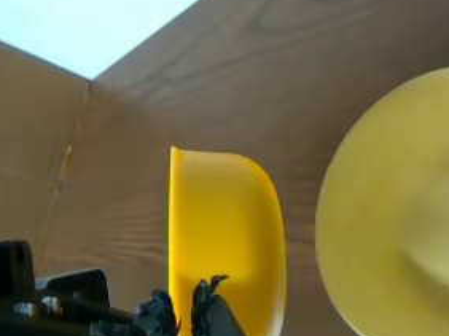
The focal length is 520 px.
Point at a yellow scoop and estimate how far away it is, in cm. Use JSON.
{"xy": [226, 231], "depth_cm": 11.8}
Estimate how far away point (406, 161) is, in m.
0.250
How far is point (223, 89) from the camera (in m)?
0.547
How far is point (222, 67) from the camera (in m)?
0.563
